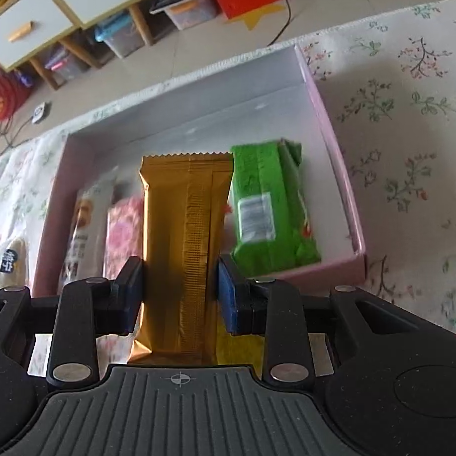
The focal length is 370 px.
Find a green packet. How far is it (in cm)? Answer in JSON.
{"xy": [273, 229], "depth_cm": 21.0}
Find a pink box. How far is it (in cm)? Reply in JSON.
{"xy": [268, 97], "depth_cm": 33.1}
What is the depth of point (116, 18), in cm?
113.2
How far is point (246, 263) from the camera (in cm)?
21.4
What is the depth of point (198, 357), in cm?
12.3
